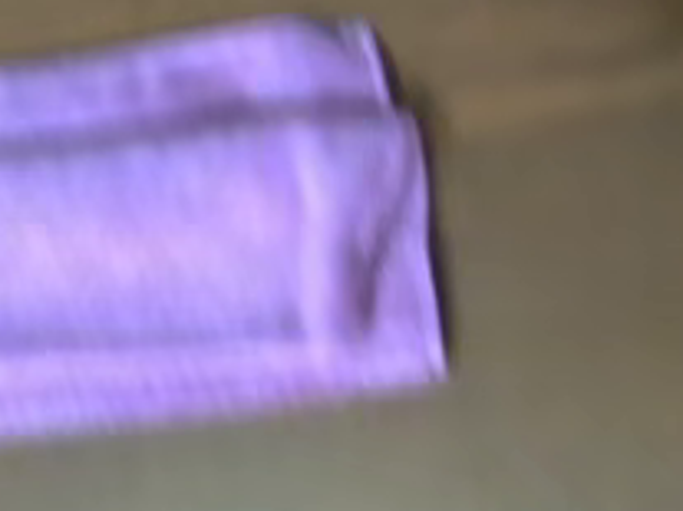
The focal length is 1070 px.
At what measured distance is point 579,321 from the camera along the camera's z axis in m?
0.331

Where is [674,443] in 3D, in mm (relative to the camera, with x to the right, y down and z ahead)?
(102, 57, 319)

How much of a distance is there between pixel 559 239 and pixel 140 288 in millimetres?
133

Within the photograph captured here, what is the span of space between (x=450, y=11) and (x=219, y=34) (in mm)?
79

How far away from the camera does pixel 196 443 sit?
349 mm

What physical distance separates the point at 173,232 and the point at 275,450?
0.247 ft

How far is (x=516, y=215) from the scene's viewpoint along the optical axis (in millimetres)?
340

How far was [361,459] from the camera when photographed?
1.109ft

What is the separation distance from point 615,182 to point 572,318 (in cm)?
4.6

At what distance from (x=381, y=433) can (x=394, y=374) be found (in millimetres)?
19

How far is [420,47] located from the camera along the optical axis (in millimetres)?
356

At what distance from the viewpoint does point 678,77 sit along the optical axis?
1.103ft

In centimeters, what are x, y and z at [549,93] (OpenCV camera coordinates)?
(6.9, -5.3, 34.4)

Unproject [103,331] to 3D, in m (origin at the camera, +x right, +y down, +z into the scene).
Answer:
(-0.074, 0.023, 0.352)

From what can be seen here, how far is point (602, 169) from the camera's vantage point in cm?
33.7

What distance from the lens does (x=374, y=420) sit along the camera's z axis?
1.113ft

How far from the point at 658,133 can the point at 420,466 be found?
12.9 centimetres

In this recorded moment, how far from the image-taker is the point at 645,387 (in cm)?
32.4
